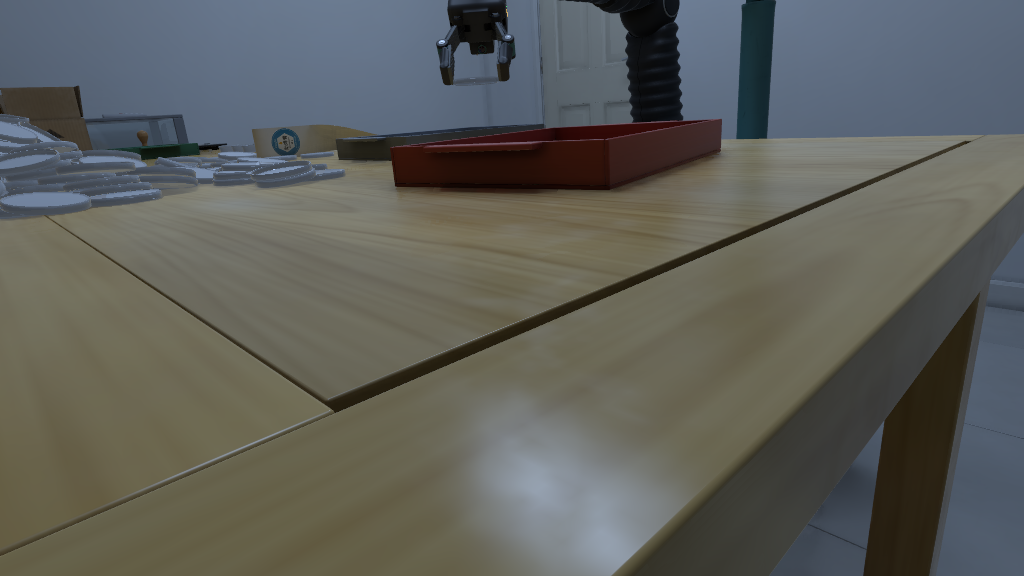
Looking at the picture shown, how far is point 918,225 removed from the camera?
0.671ft

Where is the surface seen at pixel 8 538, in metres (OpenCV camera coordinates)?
(-0.066, 0.033, 0.075)

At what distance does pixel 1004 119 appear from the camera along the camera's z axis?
6.390 feet

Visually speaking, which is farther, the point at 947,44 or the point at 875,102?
the point at 875,102

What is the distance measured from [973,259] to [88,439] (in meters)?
0.251

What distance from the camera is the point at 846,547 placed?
1.042 m

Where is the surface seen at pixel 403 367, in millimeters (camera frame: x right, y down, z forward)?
(-22, 16, 118)

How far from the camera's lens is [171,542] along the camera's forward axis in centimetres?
7.2

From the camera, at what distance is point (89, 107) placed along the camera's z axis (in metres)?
2.329

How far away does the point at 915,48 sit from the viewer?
6.800ft

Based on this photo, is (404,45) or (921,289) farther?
(404,45)

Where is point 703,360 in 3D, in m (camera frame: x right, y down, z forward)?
(0.037, 0.014, 0.111)

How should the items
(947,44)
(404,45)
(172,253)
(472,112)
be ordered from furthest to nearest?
(472,112) > (404,45) > (947,44) > (172,253)

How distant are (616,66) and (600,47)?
0.146 meters

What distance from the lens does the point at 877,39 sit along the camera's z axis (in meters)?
2.147

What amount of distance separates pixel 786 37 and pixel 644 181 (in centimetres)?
245.8

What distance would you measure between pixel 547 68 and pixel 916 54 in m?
1.822

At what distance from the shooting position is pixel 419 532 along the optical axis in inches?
2.77

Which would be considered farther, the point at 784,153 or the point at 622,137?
the point at 784,153

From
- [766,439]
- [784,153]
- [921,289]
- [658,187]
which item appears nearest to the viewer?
[766,439]

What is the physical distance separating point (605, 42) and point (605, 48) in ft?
0.096

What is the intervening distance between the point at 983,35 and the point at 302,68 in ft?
9.305

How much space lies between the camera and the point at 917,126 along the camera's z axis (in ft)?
6.975
